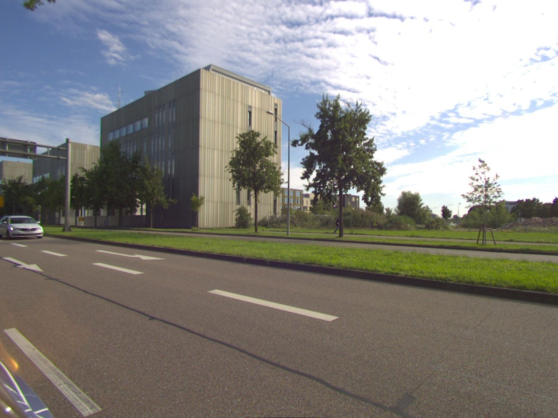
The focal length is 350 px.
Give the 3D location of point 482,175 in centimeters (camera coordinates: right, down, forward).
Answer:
(1171, -190, 1962)

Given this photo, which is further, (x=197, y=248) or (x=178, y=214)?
(x=178, y=214)

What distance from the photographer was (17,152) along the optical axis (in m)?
25.2

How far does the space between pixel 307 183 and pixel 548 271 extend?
914 inches

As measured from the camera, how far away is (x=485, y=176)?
19.5 metres

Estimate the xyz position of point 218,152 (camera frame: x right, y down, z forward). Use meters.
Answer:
(-9.39, -8.63, 54.55)

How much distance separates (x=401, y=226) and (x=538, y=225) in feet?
75.6

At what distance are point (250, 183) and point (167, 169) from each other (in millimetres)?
31193

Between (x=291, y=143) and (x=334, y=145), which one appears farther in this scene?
(x=291, y=143)

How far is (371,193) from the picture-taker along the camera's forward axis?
2393 cm

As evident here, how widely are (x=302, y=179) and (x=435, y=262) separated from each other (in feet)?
68.1

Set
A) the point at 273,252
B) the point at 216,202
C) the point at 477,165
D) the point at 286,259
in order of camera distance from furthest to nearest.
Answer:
the point at 216,202 > the point at 477,165 > the point at 273,252 > the point at 286,259

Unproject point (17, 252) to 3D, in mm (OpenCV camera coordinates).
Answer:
(-11148, 1796, 15201)

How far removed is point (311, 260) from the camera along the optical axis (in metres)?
9.50

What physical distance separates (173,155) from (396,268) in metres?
53.5

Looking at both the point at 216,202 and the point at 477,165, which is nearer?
the point at 477,165

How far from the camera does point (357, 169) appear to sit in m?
23.9

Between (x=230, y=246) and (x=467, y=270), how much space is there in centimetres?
913

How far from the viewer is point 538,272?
718 centimetres

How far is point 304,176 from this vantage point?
29.4m

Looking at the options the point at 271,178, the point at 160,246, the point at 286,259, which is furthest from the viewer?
the point at 271,178

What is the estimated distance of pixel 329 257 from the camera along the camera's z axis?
10251mm

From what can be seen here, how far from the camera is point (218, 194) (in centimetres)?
5442
